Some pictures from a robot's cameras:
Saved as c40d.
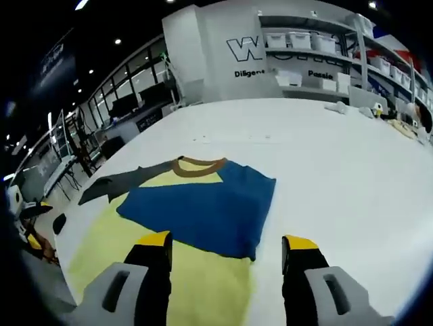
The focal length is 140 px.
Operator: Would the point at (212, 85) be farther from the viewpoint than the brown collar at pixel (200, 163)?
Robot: yep
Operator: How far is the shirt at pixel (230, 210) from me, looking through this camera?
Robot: 0.209 m
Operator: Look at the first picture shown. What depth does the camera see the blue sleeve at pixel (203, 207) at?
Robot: 0.225 m
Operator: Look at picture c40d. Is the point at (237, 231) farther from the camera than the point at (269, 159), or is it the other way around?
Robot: the point at (269, 159)
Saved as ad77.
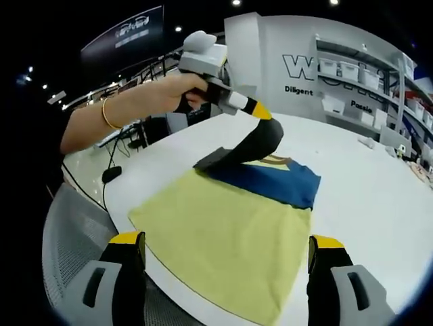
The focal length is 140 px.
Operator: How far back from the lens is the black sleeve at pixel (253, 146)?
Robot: 0.264 m
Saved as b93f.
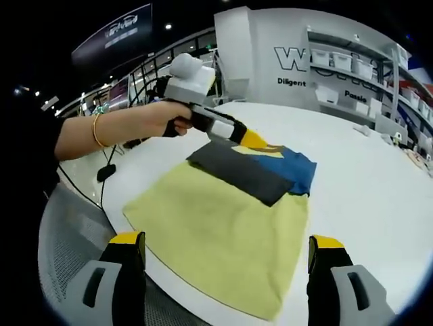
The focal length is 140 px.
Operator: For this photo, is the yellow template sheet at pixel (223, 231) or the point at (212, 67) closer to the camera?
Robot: the yellow template sheet at pixel (223, 231)
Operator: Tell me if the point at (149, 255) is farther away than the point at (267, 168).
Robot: nope
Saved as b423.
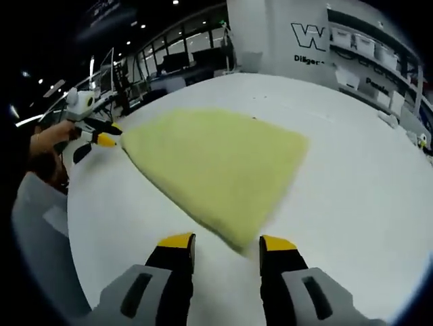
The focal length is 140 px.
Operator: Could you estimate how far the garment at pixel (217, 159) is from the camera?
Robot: 0.206 m
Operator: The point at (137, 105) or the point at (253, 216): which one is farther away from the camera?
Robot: the point at (137, 105)
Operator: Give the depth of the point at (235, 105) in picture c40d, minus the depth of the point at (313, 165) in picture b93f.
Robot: 0.400 m
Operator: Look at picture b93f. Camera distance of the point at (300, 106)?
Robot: 2.146 m
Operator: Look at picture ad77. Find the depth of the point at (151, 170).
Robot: 0.449 m
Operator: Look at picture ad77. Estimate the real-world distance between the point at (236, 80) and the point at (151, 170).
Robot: 2.475 m
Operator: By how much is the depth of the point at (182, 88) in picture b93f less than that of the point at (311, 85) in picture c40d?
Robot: 1.601 m
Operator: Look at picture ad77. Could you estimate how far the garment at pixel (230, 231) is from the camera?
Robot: 0.249 m
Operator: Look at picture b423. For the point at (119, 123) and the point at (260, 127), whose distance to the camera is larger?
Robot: the point at (119, 123)
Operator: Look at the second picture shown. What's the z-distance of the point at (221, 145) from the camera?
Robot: 0.561 m
